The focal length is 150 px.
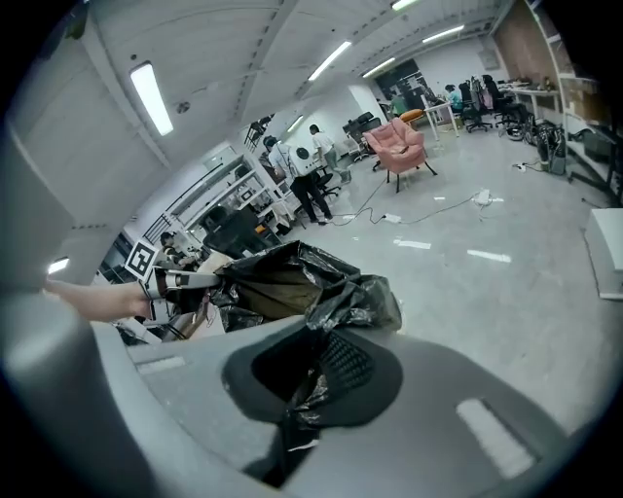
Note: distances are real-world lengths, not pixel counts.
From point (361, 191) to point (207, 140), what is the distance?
11.495 feet

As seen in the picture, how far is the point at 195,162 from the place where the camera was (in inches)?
237.23

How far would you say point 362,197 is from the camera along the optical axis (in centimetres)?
226.0

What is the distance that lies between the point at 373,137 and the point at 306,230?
1842mm

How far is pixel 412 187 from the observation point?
5.472ft

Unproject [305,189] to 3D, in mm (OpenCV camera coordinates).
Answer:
(-153, -844, 2128)

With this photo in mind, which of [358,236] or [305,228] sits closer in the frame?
[358,236]

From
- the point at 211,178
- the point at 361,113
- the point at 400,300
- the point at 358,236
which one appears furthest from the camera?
the point at 361,113

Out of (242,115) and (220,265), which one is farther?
(242,115)

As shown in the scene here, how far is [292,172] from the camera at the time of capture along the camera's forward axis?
6.132 ft

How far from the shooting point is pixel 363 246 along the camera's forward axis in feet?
4.701

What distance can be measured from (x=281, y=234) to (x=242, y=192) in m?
1.232

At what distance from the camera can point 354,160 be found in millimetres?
4638

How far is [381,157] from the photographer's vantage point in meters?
1.700

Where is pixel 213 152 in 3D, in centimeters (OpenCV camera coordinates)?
(-575.9, -527.8, 654.2)

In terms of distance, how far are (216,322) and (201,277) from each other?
2.630m

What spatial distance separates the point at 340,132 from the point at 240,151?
3.396 meters

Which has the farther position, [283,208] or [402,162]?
[283,208]

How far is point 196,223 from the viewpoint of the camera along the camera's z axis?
7.829ft

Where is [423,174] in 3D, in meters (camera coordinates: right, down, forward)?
(1.558, -1.016, 1.714)

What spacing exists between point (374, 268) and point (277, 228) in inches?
94.63

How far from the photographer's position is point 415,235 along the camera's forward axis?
44.49 inches

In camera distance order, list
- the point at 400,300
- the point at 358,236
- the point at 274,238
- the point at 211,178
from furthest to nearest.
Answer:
the point at 211,178
the point at 274,238
the point at 358,236
the point at 400,300
